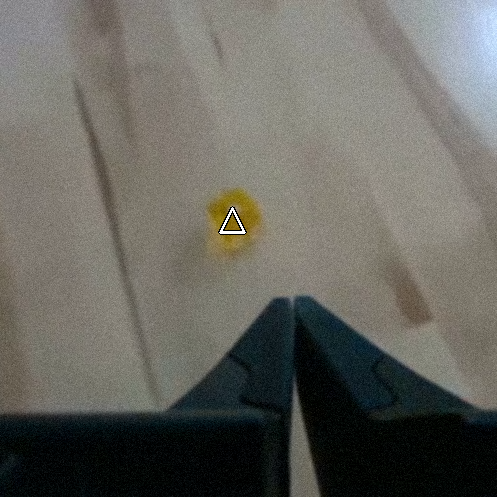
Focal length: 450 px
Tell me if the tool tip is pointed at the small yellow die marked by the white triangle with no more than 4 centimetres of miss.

yes

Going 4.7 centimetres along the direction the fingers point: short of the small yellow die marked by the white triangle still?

no

